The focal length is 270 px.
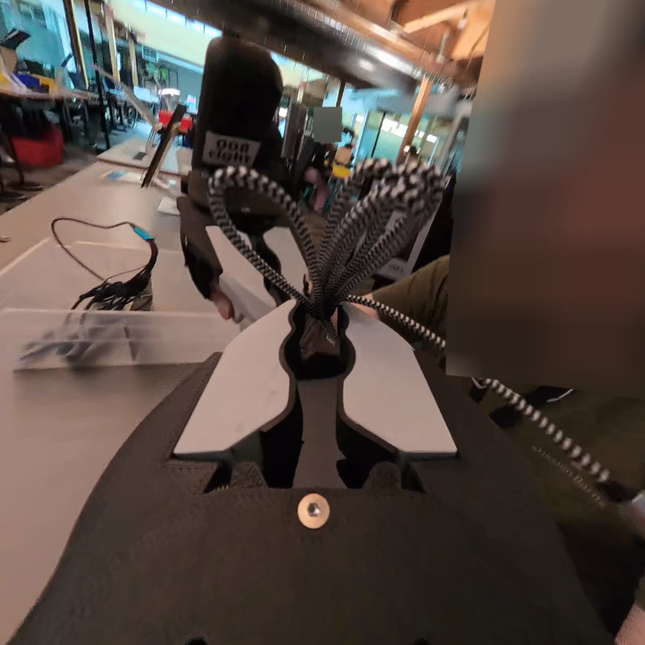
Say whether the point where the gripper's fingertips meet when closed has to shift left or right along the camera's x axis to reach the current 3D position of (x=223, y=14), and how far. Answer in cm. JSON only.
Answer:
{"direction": "left", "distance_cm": 164.0}

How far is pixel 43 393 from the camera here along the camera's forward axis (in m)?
0.334

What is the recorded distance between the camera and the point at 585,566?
26.0 cm

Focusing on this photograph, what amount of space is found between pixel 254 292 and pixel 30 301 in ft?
1.399

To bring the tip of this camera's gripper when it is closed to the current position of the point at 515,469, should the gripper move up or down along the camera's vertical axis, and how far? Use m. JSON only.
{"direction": "down", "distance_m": 0.042}

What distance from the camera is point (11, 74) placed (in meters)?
2.869

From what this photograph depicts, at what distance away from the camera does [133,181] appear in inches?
51.27

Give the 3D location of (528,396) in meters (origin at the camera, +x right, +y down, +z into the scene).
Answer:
(0.244, 0.087, 0.320)

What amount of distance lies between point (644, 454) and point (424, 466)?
326 mm

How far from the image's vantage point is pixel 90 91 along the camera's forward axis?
182.57 inches

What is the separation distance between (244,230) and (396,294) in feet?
0.978

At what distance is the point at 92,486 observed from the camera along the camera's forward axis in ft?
0.884

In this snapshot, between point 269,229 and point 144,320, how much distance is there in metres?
0.237

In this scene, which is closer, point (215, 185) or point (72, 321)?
point (215, 185)

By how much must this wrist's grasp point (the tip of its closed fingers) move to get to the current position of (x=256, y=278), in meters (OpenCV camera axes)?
(-0.044, -0.020, 0.036)

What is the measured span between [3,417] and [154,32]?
7.225 m

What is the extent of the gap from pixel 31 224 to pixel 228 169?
1.020 metres

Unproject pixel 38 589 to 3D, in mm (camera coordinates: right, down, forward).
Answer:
(-219, 206, 209)

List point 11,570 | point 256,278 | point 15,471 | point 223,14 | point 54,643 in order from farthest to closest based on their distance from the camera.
1. point 223,14
2. point 15,471
3. point 11,570
4. point 256,278
5. point 54,643

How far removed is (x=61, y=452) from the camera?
287 mm

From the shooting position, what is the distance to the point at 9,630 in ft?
0.625

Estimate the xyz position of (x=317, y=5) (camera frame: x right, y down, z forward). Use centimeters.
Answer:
(-7.8, -509.6, 435.5)

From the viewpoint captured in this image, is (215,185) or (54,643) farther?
(215,185)

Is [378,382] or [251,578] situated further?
[378,382]

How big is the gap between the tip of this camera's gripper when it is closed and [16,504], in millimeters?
342

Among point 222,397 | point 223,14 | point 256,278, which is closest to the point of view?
point 222,397

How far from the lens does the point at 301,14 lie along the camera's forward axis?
4.415 m
